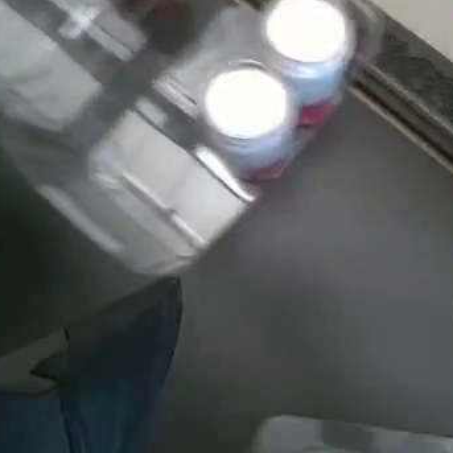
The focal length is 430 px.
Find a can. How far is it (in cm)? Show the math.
Pixel: (305, 23)
Endpoints: (278, 68), (355, 29)
Apparent size = √((355 - 278)² + (68 - 29)²) = 86 px
True size ≈ 6.0 cm
Depth = focal length · true size / apparent size = 430 · 6.0 / 86 = 30.0 cm
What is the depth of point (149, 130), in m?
0.405
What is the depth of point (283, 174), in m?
0.404
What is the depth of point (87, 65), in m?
0.411
